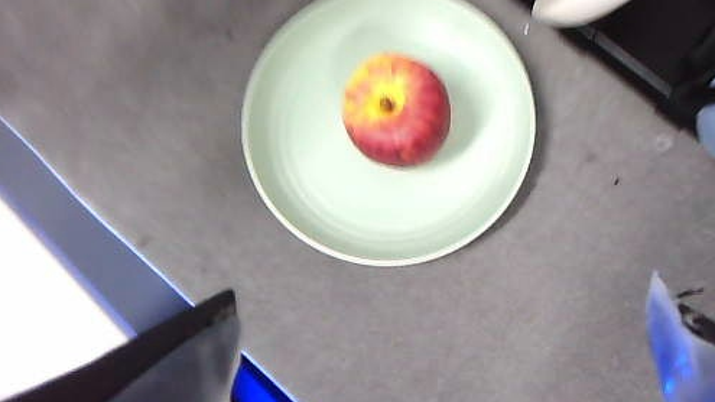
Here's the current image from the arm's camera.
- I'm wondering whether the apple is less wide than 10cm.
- Yep.
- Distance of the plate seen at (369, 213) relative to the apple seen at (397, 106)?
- 8.8cm.
